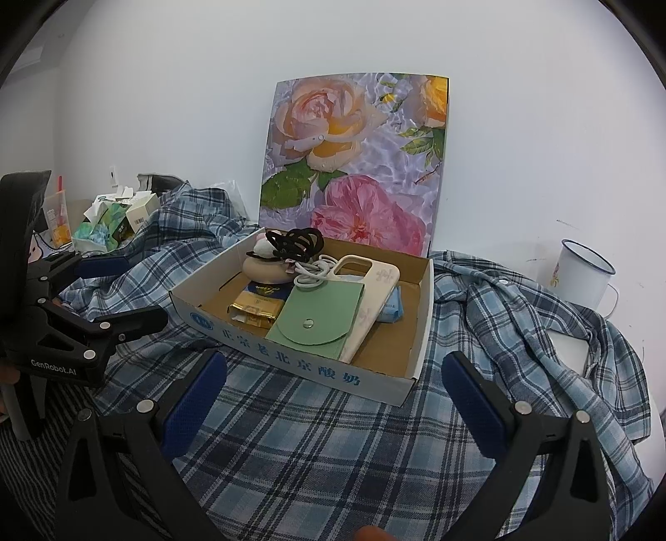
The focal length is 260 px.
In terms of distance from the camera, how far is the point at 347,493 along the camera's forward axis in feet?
0.379

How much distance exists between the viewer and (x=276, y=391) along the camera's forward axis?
186 millimetres

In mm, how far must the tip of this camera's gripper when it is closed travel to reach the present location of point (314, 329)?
84

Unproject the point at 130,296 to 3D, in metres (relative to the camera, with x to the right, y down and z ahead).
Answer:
(-0.283, 0.027, 0.276)

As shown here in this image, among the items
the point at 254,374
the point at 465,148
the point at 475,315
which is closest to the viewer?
the point at 254,374

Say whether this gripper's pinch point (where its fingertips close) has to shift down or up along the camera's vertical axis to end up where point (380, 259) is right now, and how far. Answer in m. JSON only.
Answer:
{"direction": "up", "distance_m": 0.059}

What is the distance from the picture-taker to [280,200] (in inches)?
16.41

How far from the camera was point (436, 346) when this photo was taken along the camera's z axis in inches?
9.02

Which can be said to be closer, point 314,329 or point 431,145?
point 314,329

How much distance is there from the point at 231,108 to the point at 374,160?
0.343m

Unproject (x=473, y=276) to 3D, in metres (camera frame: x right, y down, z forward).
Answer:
(0.168, -0.002, 0.273)

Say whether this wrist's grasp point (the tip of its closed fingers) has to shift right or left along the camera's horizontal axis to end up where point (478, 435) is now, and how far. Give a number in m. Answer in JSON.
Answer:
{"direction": "right", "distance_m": 0.050}

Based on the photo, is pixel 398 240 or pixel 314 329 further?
pixel 398 240

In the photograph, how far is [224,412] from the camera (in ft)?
0.536

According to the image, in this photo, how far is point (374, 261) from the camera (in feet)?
0.911

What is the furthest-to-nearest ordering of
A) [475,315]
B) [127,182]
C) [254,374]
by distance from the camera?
[127,182], [475,315], [254,374]

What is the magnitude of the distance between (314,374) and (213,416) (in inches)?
3.42

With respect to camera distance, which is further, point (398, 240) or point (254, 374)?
point (398, 240)

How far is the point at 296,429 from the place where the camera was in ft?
0.516

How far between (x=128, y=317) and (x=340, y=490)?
0.545 ft

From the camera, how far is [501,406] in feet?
0.201

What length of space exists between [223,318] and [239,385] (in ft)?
0.287

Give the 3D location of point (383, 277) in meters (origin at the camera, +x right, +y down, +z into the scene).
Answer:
(0.052, 0.000, 0.259)

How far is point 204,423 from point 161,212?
0.369 meters

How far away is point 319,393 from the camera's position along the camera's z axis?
0.186 meters

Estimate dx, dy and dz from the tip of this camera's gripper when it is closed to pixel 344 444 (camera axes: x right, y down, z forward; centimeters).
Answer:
(0.7, 7.7, 1.9)

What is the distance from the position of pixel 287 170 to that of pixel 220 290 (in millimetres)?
230
